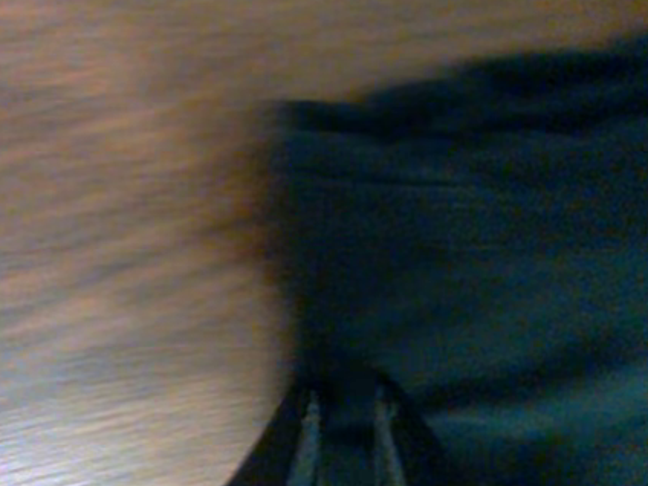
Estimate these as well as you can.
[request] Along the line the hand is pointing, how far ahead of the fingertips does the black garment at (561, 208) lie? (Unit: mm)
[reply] around 46 millimeters
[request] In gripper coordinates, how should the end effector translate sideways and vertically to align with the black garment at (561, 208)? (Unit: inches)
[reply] right by 2.2 inches / up by 0.8 inches
